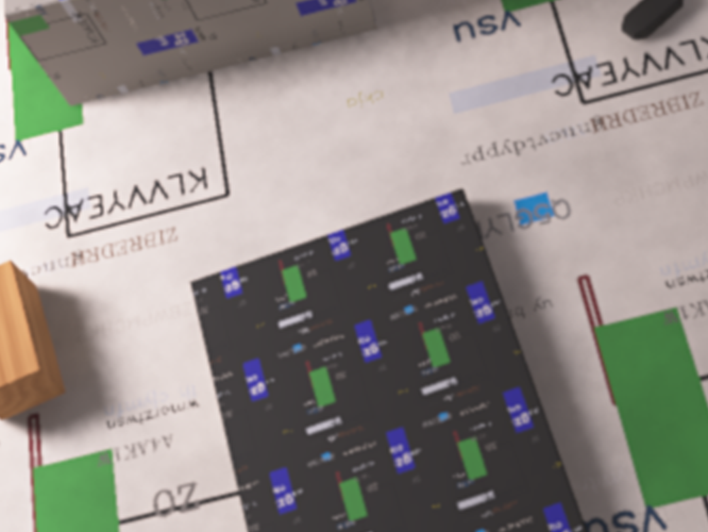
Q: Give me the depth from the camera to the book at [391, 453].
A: Approx. 66.5 cm.
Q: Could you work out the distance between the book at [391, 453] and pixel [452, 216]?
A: Approx. 12.7 cm.
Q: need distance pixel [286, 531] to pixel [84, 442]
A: Approx. 12.5 cm.
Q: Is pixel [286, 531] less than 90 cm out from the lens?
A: Yes.
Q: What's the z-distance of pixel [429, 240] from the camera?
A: Approx. 70.8 cm.
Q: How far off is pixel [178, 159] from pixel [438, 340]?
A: Approx. 19.5 cm.
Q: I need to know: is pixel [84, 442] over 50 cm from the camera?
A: Yes.
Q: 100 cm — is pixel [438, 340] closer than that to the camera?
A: Yes.
